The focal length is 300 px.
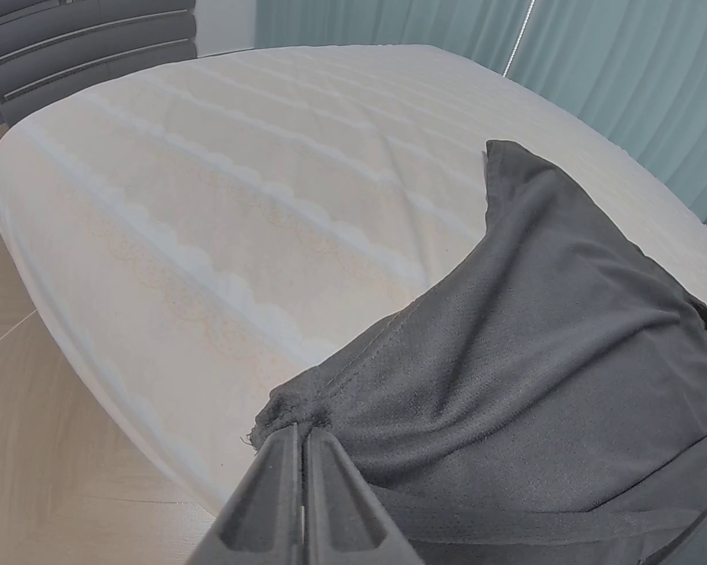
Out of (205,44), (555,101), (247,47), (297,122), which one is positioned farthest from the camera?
(247,47)

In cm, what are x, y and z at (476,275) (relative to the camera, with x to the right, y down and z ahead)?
(6.7, -0.4, 16.2)

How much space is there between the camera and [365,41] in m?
1.454

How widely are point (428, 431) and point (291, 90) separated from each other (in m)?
0.379

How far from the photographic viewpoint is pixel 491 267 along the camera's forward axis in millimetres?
170

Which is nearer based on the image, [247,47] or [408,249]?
[408,249]

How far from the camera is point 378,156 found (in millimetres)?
254

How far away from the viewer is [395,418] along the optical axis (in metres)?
0.111

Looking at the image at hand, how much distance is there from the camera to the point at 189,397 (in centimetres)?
11.1

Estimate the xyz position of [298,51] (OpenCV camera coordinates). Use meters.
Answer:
(-0.091, -0.451, 0.488)

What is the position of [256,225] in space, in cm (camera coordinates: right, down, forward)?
(-5.6, -3.4, 16.8)

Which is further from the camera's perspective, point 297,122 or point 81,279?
point 297,122

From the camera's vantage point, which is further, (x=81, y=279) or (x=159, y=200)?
(x=159, y=200)

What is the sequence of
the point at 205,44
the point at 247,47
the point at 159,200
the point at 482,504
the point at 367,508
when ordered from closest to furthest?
1. the point at 367,508
2. the point at 482,504
3. the point at 159,200
4. the point at 205,44
5. the point at 247,47

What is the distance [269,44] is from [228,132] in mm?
2198

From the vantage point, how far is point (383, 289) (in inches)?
6.44

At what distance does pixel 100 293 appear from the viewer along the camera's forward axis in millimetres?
124

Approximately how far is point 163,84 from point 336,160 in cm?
25.4

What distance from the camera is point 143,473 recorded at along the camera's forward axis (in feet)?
1.195

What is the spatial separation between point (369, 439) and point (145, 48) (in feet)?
6.683

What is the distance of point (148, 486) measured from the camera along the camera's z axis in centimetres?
35.5

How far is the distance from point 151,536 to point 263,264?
1.657 feet

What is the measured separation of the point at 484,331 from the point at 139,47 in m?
2.009
